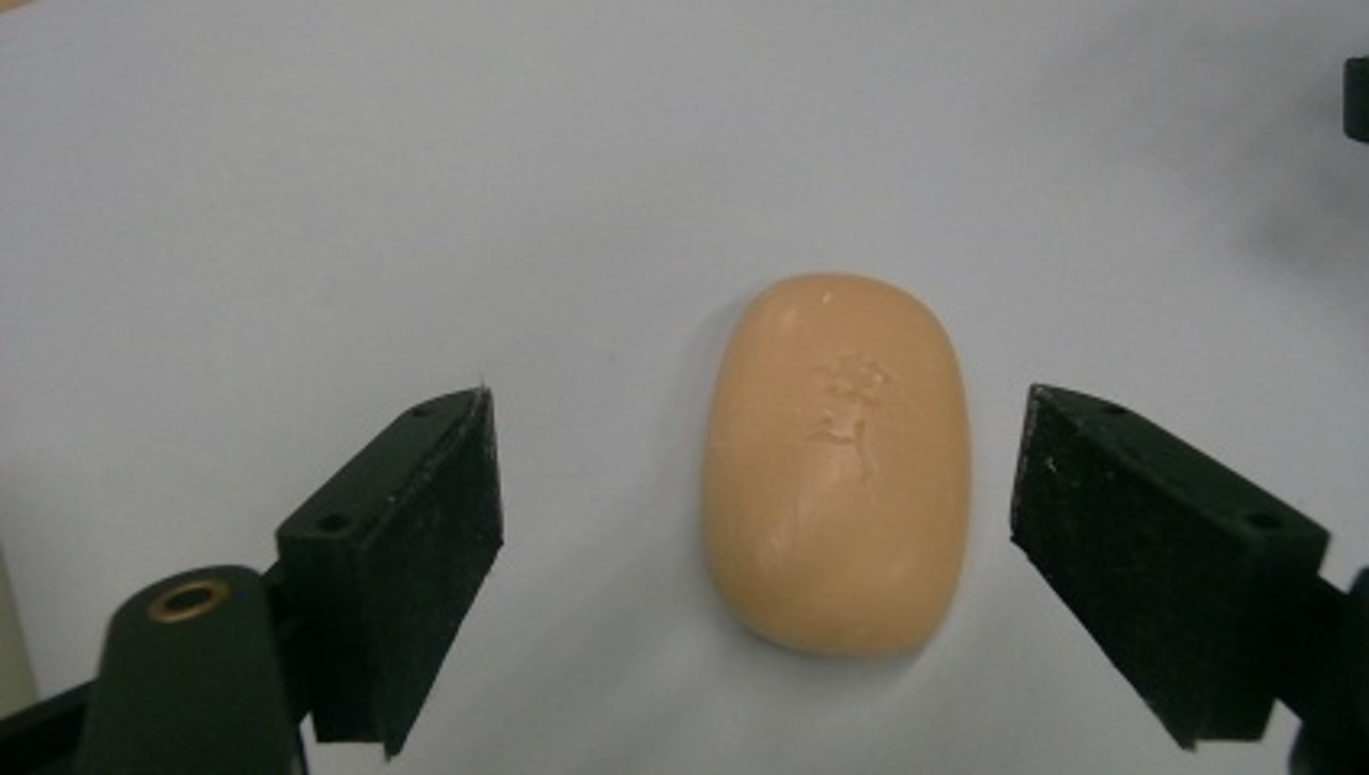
* **lens-to-peach soap bar distance:** 0.141m
* **the peach soap bar width (real):** 0.057m
* **object length the peach soap bar:** 0.086m
